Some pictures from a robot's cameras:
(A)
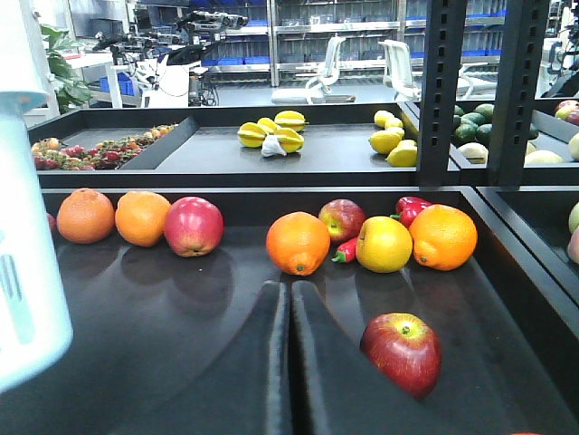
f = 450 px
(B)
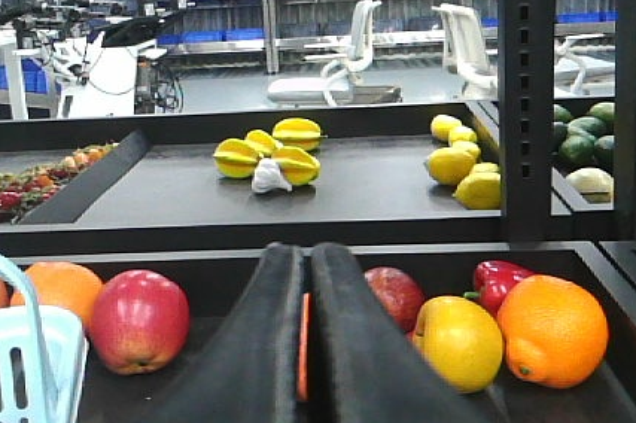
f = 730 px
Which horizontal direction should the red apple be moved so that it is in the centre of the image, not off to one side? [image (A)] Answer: Left.
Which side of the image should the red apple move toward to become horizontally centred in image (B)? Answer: Right.
